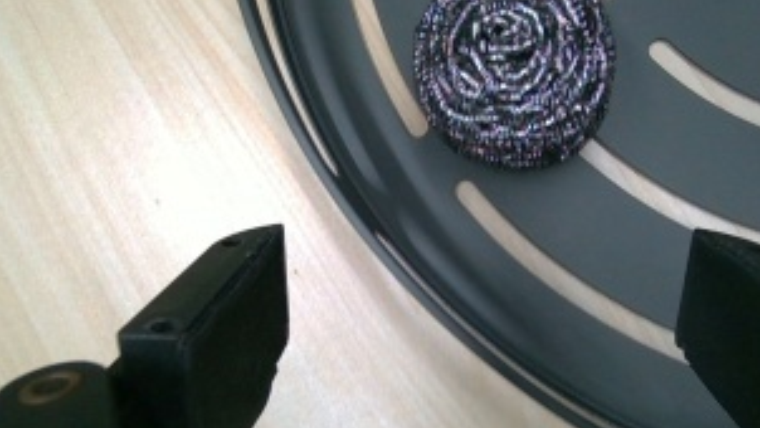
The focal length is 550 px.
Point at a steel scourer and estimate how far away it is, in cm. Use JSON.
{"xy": [514, 59], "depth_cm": 14.9}
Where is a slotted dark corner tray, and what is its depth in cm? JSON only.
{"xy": [700, 28], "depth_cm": 18.3}
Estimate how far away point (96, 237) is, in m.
0.201
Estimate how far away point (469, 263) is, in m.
0.185
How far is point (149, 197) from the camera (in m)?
0.200
